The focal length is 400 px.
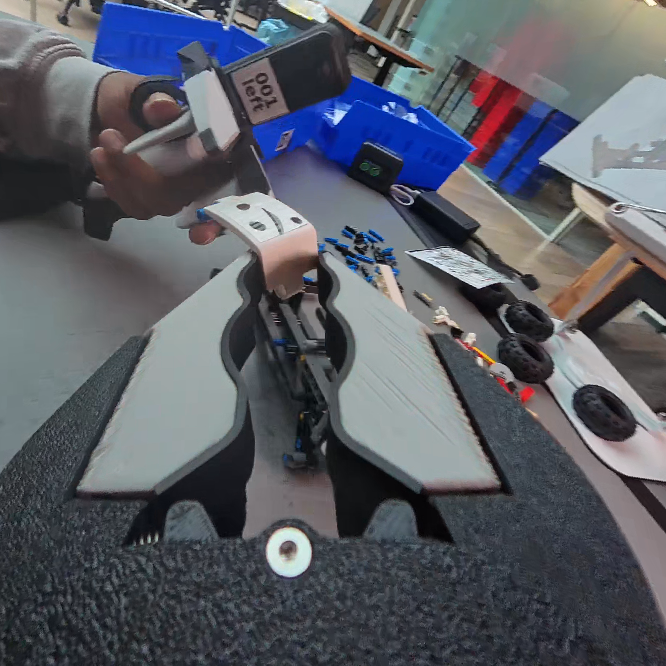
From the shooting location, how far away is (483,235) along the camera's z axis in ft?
10.276

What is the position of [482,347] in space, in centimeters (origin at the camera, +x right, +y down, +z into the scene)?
(15.4, 1.0, 44.6)

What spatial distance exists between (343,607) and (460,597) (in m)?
0.014

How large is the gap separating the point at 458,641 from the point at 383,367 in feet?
0.156

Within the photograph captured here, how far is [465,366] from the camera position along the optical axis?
3.58 inches

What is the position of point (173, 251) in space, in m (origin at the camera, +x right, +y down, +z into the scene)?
(-0.135, -0.070, 0.316)

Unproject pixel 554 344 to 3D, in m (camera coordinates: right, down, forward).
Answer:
(0.264, 0.008, 0.521)

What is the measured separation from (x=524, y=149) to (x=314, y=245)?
5310mm

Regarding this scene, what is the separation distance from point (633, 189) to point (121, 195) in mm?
465

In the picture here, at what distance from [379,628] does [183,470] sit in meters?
0.035

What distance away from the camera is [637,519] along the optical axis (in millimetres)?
364

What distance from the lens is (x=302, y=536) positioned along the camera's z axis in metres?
0.056

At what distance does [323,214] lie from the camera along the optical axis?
496 mm

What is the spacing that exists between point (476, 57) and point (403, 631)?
6076 mm

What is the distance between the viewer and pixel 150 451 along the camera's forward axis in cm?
6.8

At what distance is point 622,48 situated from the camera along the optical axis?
3.606 meters

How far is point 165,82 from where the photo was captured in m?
0.206

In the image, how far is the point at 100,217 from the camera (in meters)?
0.253
